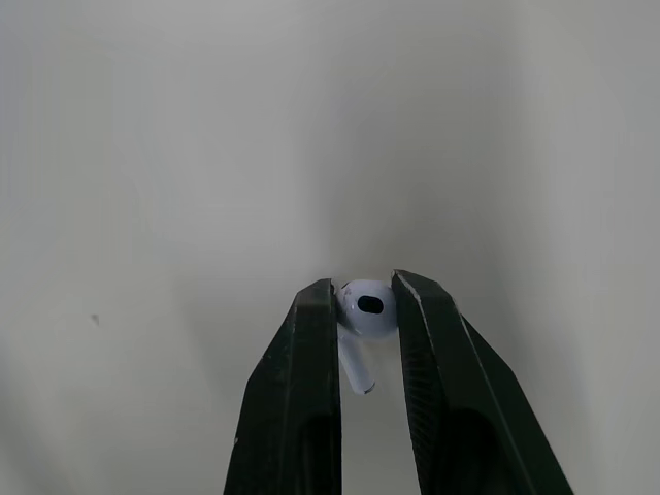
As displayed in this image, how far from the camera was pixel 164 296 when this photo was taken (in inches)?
4.45

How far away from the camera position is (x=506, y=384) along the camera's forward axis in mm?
64

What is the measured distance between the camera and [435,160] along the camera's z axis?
99 millimetres

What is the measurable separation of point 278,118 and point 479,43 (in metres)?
0.05

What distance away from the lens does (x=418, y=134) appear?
3.81 inches

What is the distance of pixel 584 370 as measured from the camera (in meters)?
0.12

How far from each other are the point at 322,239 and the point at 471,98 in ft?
0.16

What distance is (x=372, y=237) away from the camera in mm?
104

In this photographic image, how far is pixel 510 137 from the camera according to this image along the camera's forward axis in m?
0.10

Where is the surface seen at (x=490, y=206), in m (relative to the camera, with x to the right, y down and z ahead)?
(0.040, -0.011, 0.102)

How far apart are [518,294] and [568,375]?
0.103 feet

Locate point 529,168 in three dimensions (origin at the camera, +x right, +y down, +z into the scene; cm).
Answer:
(4.9, -2.0, 9.8)

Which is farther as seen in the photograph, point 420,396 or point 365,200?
point 365,200

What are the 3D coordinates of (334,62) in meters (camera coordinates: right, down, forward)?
(0.001, -0.043, 0.092)

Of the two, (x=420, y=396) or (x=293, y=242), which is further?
(x=293, y=242)

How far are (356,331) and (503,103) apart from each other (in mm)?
64

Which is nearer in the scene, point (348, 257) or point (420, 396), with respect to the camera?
point (420, 396)

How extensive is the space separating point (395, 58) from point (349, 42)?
1.1cm

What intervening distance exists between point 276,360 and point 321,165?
0.165 feet

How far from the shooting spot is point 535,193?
10.0 centimetres

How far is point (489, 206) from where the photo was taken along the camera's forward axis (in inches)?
4.01
